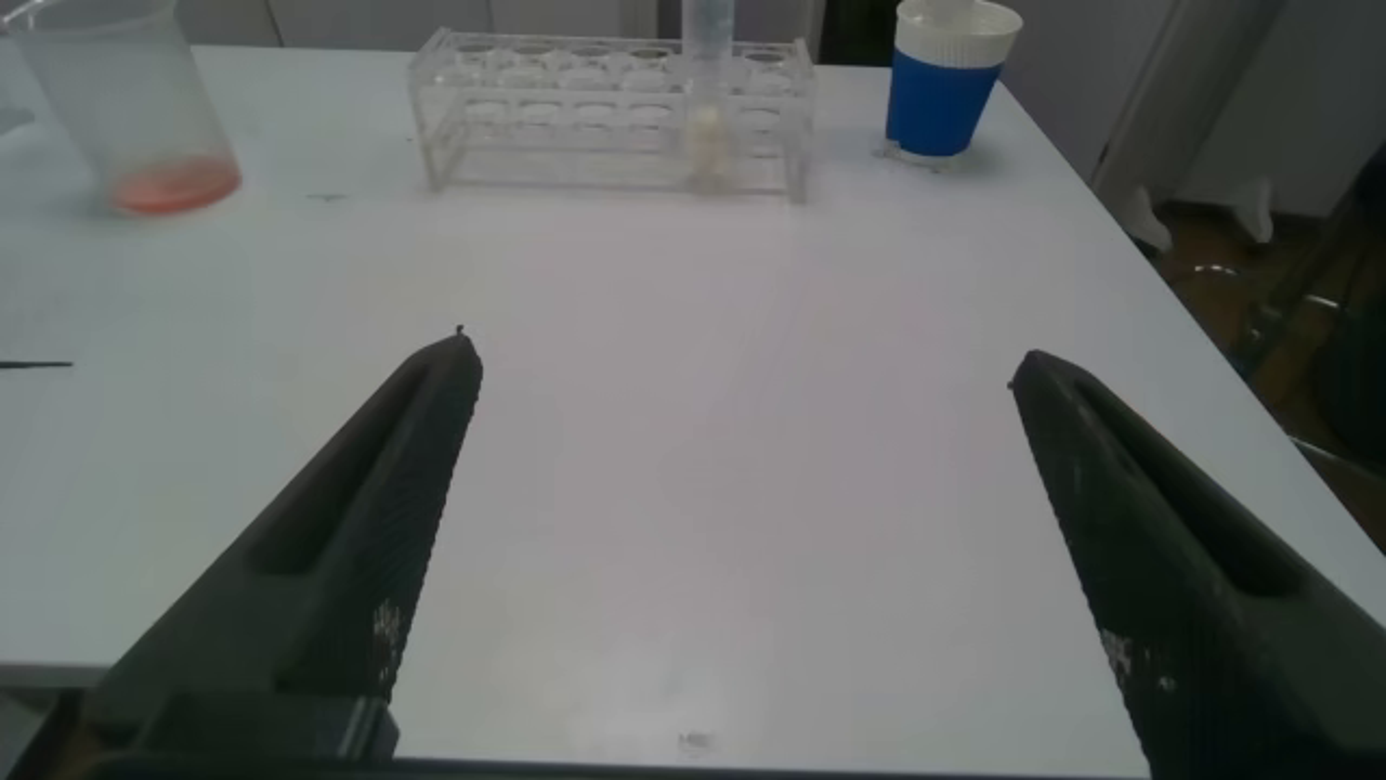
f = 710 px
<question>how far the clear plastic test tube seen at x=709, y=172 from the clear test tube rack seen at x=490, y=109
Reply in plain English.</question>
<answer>Estimated: 15 cm.</answer>
